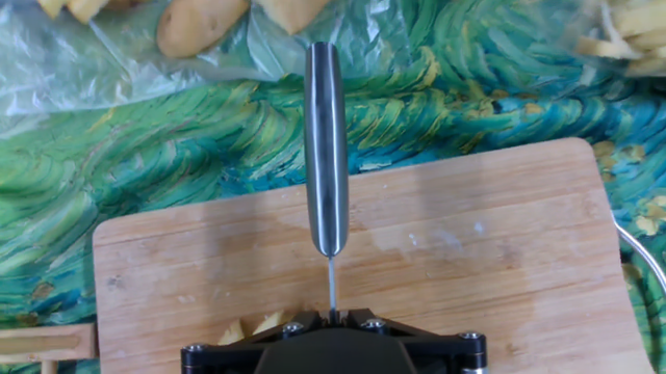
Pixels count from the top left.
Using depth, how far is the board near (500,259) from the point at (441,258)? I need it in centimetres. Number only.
3.2
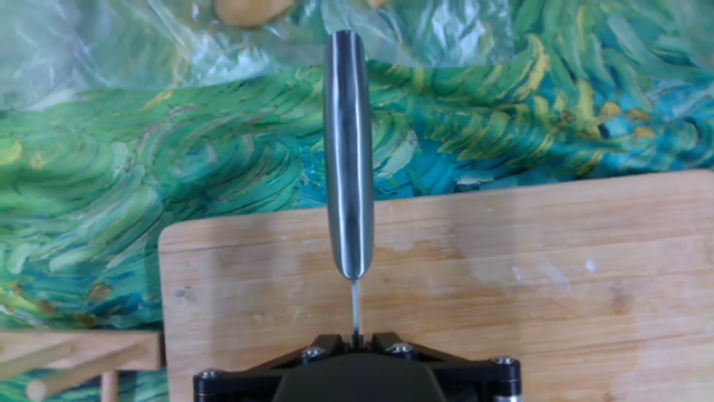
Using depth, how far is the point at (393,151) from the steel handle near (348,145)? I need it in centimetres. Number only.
8.6
